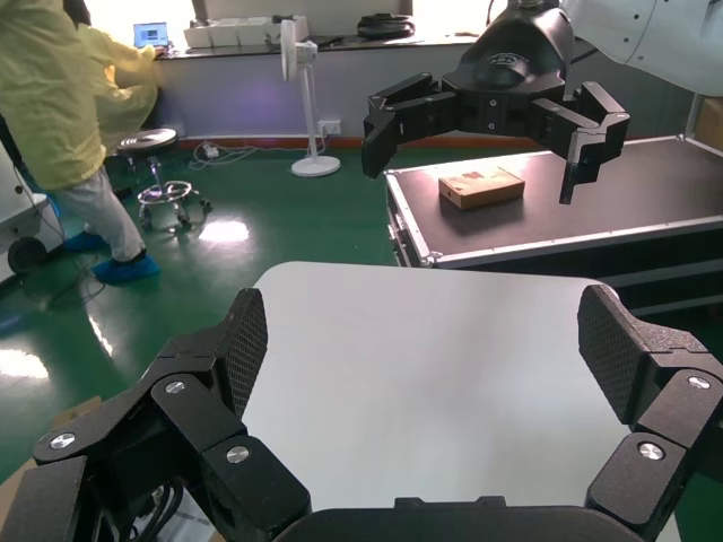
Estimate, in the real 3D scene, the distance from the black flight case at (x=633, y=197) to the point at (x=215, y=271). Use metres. 1.76 m
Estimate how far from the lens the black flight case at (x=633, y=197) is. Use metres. 1.51 m
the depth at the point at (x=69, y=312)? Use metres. 2.09 m
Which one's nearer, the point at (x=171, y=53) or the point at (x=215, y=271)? the point at (x=215, y=271)
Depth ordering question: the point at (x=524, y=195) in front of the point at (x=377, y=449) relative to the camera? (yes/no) no
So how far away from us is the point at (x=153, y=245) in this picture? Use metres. 2.54 m
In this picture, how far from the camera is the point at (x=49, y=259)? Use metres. 2.44 m
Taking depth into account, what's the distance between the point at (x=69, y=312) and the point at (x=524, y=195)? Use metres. 1.86 m
